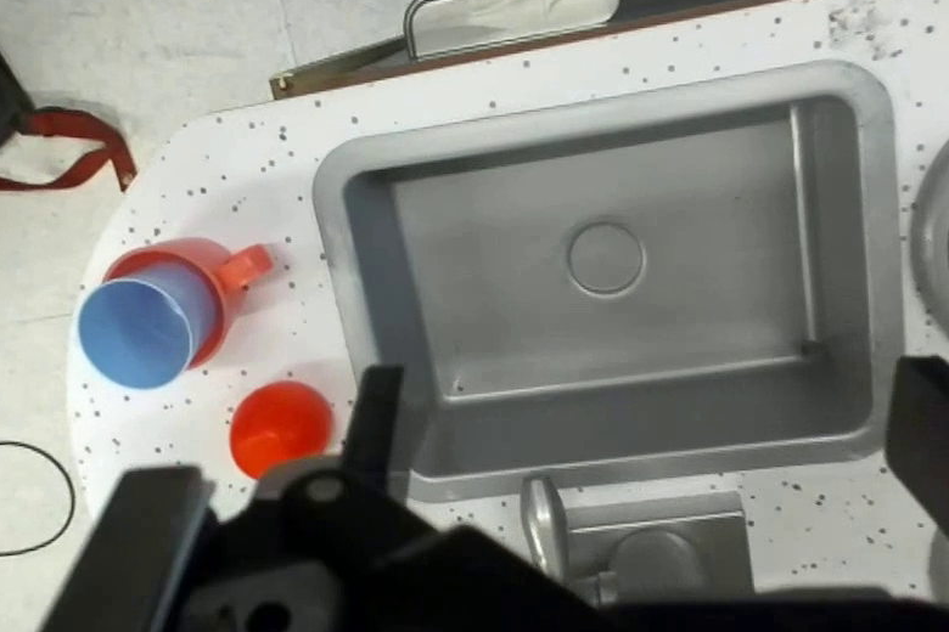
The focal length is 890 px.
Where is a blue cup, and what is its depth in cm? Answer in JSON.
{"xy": [152, 310], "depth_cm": 35.4}
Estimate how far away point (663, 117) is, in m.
0.377
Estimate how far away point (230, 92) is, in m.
0.963
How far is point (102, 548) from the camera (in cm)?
9.5
